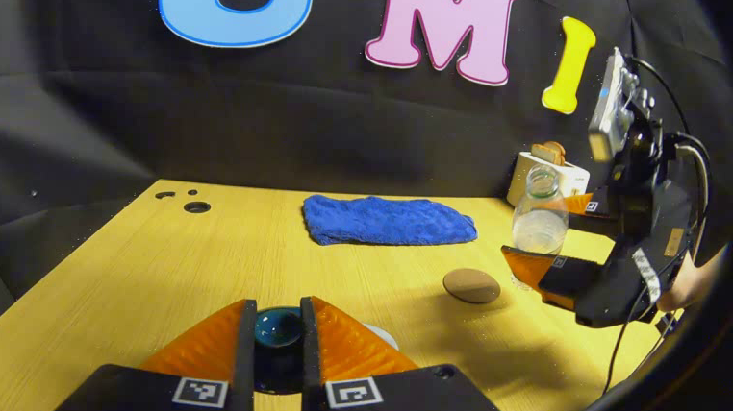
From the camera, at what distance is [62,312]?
7.91 inches

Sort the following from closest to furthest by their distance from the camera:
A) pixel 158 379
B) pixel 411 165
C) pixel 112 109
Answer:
pixel 158 379 < pixel 112 109 < pixel 411 165

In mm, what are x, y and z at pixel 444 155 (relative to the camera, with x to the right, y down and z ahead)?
(192, -128, 715)

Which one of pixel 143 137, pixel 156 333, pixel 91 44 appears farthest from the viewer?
pixel 143 137

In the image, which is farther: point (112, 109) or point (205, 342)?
point (112, 109)

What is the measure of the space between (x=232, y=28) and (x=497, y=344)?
2.282 feet

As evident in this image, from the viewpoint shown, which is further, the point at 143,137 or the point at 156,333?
the point at 143,137

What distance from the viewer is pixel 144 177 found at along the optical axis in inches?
22.63

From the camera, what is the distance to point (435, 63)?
57.2 cm

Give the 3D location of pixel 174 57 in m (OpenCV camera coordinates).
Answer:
(-0.340, -0.314, 0.424)

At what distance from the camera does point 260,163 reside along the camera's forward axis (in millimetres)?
626

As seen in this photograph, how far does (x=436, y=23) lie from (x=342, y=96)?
0.27 m

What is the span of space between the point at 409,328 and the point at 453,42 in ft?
1.95

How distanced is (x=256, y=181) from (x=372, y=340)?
2.005 ft

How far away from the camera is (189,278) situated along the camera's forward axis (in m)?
0.35

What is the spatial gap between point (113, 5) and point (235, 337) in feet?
2.15

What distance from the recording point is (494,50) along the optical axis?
58.3 centimetres

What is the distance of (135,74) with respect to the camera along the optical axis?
415 millimetres

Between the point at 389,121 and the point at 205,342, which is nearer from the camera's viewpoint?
the point at 205,342

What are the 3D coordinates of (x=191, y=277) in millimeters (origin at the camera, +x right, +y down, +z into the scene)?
(-223, 117, 353)

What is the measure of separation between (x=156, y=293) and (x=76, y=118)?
0.49m

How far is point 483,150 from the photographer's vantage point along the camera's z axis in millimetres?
736

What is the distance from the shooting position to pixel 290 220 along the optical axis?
573 millimetres
